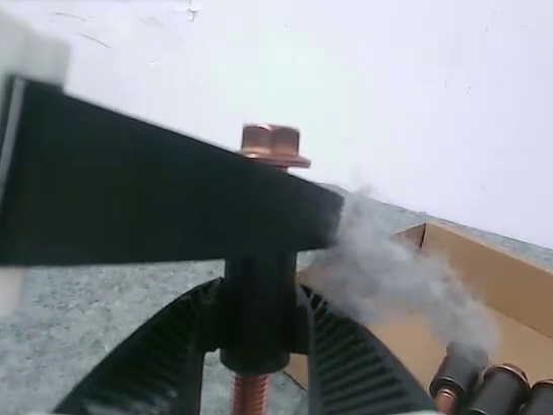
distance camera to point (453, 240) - 33cm
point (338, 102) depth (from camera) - 53cm
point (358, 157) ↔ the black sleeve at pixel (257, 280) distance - 44cm
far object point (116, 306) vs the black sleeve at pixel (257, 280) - point (116, 306)
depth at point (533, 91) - 41cm
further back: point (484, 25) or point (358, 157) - point (358, 157)
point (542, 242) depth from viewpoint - 44cm
